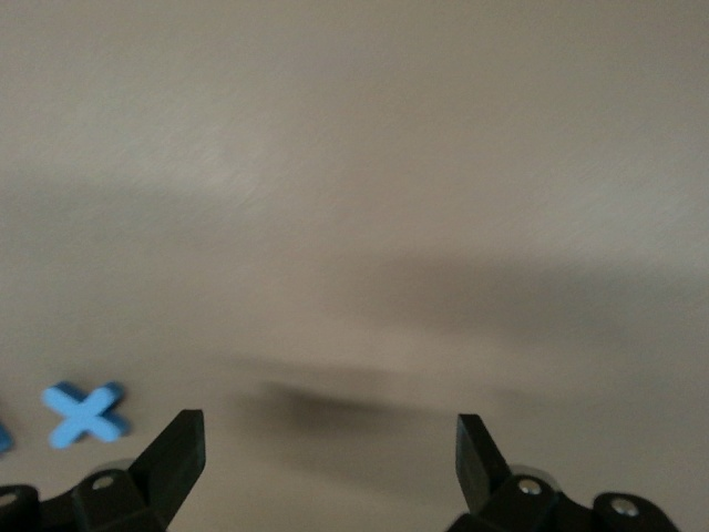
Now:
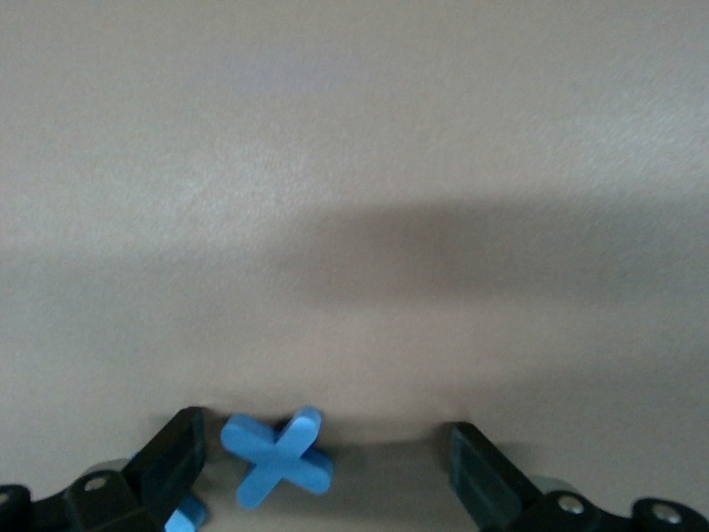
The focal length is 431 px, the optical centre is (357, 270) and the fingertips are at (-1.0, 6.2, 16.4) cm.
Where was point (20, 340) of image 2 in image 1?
out of view
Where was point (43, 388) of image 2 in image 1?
out of view
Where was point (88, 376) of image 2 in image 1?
out of view
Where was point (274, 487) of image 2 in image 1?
[79, 435]
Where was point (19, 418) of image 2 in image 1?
out of view
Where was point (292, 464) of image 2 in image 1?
[91, 420]
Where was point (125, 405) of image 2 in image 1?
out of view
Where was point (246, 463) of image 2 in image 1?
[59, 416]
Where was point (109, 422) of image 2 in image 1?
out of view
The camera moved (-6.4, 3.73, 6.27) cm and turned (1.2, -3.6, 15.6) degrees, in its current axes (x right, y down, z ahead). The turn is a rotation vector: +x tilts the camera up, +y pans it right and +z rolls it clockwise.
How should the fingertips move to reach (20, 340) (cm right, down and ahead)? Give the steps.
Same point in image 1: out of view, so can't triangulate
Depth by eye ≈ 14.5 cm
Right of the camera ≈ -11.5 cm
Down from the camera ≈ 2.4 cm
From the fingertips = (right, down, depth) − fingertips = (-11.5, 2.4, 14.5) − (-1.0, 6.2, 16.4) = (-10.5, -3.8, -1.9) cm
Would closing now pinch that exact spot? no
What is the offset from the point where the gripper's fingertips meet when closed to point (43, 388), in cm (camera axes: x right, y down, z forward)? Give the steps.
Same point in image 1: out of view, so can't triangulate
Depth by eye ≈ 14.7 cm
Right of the camera ≈ -10.9 cm
Down from the camera ≈ 4.1 cm
From the fingertips = (right, down, depth) − fingertips = (-10.9, 4.1, 14.7) − (-1.0, 6.2, 16.4) = (-9.9, -2.1, -1.7) cm
Would closing now pinch that exact spot? no
